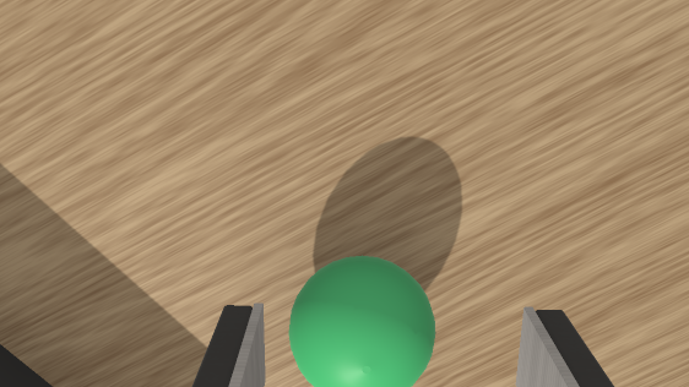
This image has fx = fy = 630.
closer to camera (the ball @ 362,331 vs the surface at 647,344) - The ball @ 362,331.
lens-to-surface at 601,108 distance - 0.252m.
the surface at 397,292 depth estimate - 0.227m.
